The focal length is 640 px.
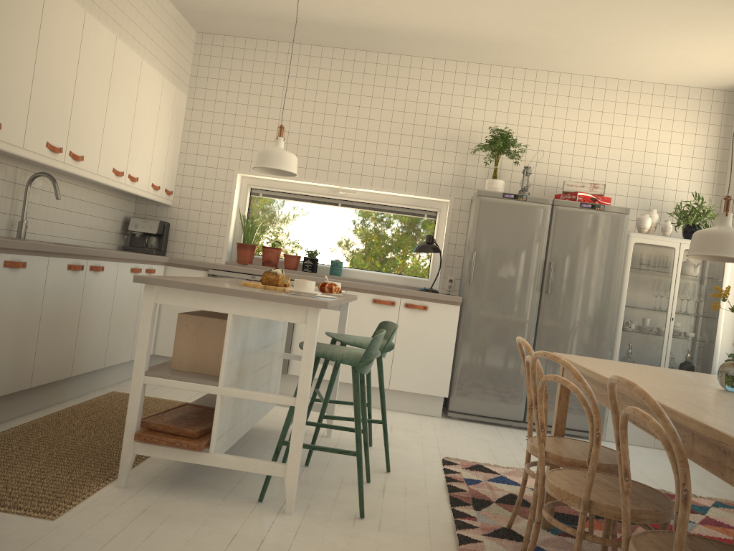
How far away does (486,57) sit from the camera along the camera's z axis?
521cm

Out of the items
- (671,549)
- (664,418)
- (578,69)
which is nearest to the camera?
(664,418)

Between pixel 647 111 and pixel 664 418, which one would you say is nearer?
pixel 664 418

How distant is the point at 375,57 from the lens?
213 inches

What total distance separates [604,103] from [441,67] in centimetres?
139

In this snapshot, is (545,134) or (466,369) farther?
(545,134)

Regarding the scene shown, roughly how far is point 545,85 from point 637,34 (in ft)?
3.29

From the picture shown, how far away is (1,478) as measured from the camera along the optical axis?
2.49 meters

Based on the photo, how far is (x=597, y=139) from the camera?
17.3ft

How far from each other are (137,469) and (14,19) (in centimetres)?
228

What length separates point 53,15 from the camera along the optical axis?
3467 mm

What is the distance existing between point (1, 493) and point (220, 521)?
0.80 m

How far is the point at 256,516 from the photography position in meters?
2.48

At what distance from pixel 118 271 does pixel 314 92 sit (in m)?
2.32

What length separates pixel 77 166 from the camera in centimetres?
391

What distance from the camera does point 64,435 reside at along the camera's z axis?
314cm

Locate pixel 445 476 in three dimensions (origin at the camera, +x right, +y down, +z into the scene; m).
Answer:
(0.41, 1.08, 3.33)

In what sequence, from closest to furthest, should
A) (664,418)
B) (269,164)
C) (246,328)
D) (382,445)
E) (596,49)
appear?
(664,418), (246,328), (269,164), (382,445), (596,49)

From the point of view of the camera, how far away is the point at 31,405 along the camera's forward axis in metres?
3.46

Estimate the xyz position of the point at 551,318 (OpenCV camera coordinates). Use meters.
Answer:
(1.39, 0.36, 4.77)

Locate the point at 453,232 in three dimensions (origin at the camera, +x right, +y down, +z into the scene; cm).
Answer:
(73, -33, 535)

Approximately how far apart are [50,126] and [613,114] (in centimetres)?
422

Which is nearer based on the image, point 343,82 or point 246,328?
point 246,328
